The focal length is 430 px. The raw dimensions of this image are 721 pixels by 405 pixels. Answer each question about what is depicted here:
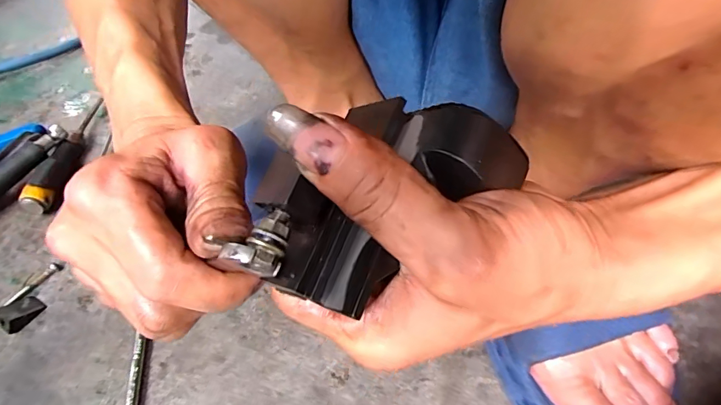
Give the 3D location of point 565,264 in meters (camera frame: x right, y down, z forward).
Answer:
(0.065, 0.019, 0.140)

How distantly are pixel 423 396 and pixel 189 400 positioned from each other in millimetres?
169

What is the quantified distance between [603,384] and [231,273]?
0.25 meters

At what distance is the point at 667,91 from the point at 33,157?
1.753 ft

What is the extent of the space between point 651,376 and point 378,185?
0.851 ft

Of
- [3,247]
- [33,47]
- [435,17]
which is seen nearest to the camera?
[435,17]

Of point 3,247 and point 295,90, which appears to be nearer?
point 295,90

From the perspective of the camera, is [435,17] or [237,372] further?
[237,372]

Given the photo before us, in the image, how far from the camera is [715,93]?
12.9 cm

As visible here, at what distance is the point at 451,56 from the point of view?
0.25m

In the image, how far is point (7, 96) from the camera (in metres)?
0.57

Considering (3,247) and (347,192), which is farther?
(3,247)

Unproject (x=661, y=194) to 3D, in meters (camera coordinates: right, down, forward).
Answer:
(0.115, -0.004, 0.170)

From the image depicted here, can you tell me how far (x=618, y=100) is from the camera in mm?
170

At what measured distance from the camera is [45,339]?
1.122ft

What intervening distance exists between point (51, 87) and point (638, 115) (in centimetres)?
69.3

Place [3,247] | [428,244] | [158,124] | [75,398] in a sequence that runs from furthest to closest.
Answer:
1. [3,247]
2. [75,398]
3. [158,124]
4. [428,244]

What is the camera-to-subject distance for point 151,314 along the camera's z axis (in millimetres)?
161

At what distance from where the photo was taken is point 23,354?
0.33 meters

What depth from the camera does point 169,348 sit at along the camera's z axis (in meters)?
0.34

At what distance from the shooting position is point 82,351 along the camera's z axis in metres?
0.34

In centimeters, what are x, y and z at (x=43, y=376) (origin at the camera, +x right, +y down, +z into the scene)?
(-24.3, 13.3, 32.2)

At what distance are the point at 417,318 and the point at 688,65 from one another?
0.376 ft
